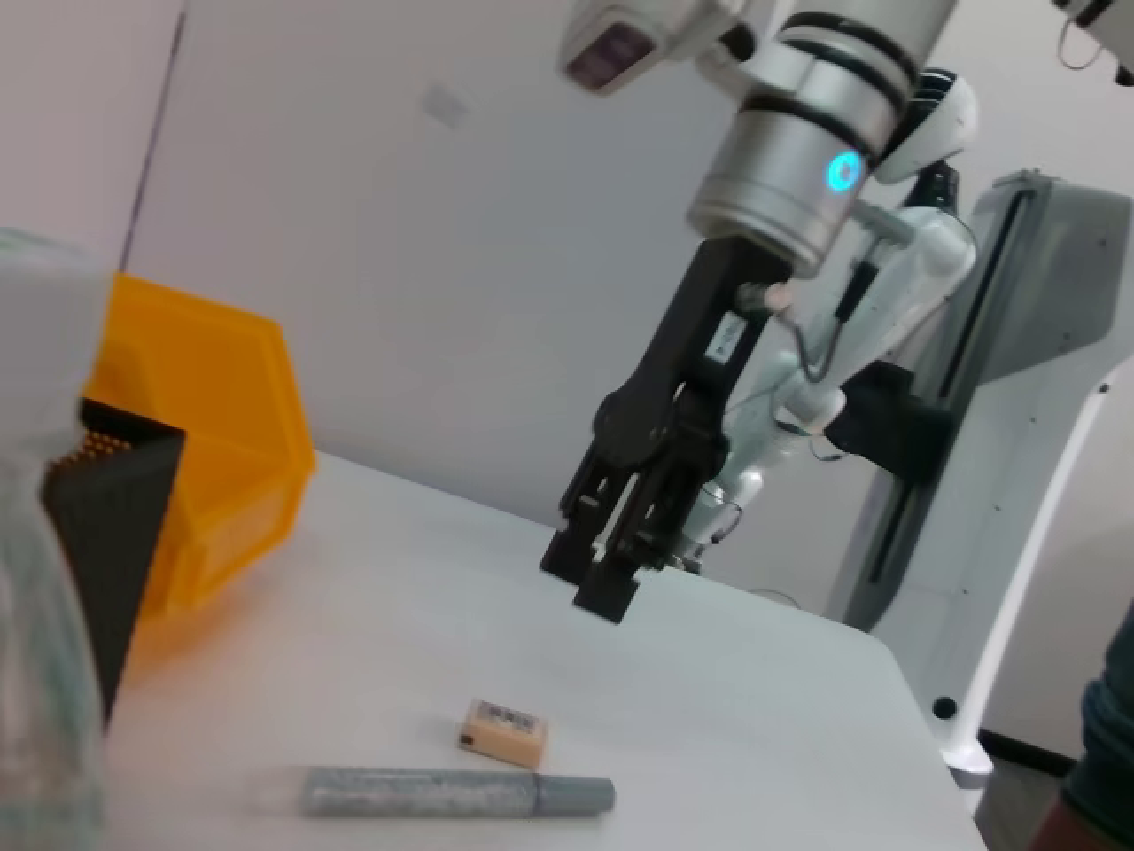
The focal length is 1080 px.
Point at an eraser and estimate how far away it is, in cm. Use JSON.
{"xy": [505, 731], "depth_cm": 41.0}
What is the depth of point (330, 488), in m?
0.694
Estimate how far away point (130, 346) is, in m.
0.363
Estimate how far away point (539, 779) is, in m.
0.383
